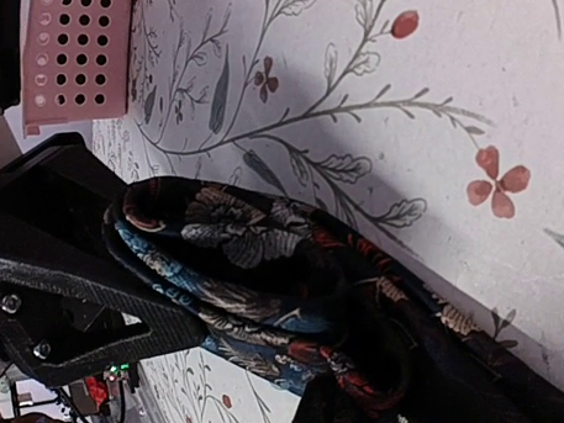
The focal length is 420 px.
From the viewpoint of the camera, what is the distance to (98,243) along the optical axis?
0.130 metres

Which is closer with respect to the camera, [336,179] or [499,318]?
[499,318]

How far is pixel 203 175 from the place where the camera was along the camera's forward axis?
0.181 m

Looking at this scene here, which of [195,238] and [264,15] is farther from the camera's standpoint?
[264,15]

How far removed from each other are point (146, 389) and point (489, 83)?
42.1cm

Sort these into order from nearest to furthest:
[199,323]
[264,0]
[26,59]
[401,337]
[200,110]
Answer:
[401,337] → [199,323] → [264,0] → [200,110] → [26,59]

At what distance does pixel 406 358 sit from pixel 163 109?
193 mm

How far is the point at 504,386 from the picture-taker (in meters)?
0.063

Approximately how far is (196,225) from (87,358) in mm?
74

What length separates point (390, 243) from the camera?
91 mm

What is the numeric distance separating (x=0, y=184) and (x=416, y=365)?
144 mm

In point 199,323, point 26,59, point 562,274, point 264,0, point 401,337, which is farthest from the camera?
point 26,59

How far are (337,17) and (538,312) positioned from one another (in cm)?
8.1

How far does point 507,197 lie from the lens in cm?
6.5

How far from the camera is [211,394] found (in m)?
0.210

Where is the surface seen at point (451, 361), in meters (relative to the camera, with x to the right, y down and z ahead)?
(0.030, 0.028, 0.069)

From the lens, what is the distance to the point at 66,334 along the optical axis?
134 mm

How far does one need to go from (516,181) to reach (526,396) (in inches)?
1.50

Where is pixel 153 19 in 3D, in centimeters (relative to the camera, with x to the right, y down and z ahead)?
(-8.3, -11.9, 23.8)

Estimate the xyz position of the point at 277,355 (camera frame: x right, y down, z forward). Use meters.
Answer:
(-0.001, 0.031, 0.088)

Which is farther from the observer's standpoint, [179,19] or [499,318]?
[179,19]

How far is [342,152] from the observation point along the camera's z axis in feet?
0.332

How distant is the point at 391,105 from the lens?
86mm
